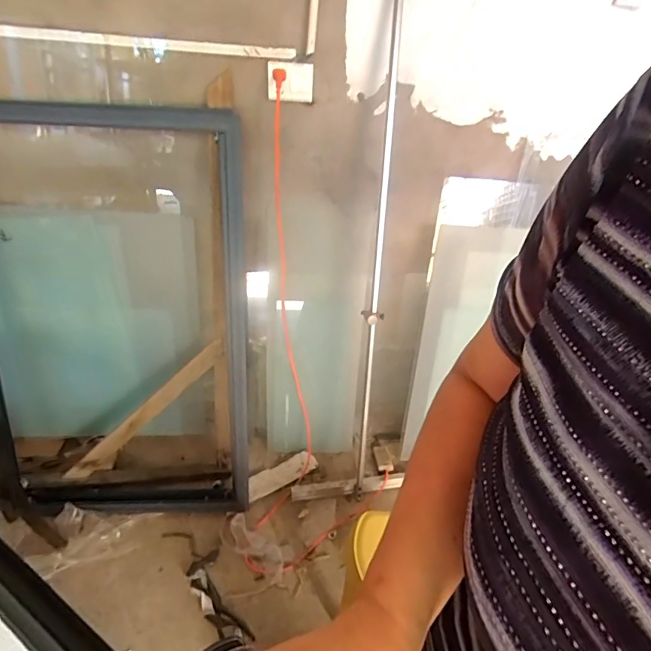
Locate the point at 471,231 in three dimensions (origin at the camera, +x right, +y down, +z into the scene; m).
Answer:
(0.447, -0.287, 1.307)

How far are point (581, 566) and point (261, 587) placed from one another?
4.032 feet

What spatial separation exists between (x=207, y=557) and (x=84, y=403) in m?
0.701

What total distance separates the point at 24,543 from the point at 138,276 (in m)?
0.825

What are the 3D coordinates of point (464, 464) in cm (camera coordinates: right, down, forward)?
(9.8, 9.8, 30.1)

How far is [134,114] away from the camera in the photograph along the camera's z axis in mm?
1056

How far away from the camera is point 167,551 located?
1.235 m

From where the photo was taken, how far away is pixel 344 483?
4.631 ft

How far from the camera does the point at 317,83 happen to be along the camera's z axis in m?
1.107

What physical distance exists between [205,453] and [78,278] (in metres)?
0.697

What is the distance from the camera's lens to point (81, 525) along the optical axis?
4.149ft

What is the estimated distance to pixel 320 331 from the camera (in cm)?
144.0

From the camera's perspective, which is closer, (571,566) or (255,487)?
(571,566)

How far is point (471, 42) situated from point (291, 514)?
1.439 metres

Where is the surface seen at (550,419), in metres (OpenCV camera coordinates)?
(0.101, 0.042, 0.192)

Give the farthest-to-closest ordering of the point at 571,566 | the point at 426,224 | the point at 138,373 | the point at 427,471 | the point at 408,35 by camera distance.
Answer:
the point at 138,373 > the point at 426,224 > the point at 408,35 > the point at 427,471 > the point at 571,566

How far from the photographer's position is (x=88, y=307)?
1.374 m

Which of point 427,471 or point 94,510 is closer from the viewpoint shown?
point 427,471

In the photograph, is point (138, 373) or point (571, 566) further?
point (138, 373)

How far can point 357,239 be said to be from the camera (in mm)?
1356

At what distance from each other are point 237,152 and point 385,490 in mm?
1127

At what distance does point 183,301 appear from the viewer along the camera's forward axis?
1.487m

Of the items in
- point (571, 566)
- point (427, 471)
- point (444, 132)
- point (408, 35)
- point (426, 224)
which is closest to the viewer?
point (571, 566)
